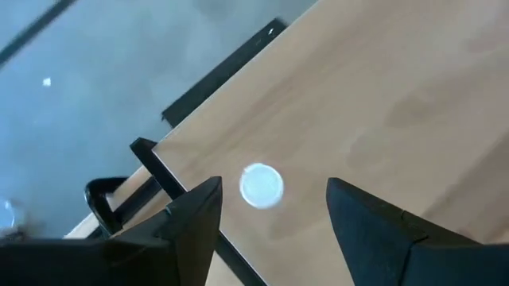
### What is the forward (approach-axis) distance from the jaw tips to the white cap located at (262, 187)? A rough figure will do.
10 cm.

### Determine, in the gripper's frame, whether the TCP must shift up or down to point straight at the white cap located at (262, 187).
Down.

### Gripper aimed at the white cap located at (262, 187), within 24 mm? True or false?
False.

